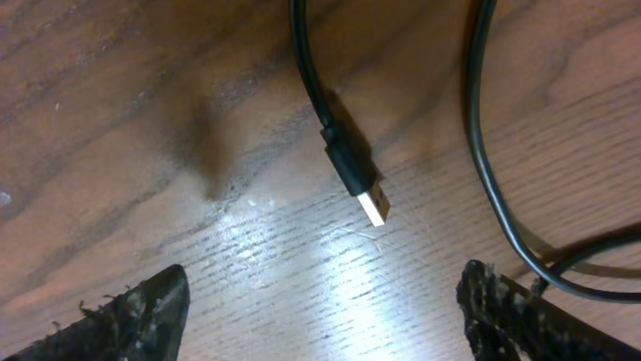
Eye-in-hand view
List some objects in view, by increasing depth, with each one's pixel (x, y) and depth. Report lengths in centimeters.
1. black USB cable: [474, 65]; 10.1 cm
2. black USB cable: [359, 173]; 10.4 cm

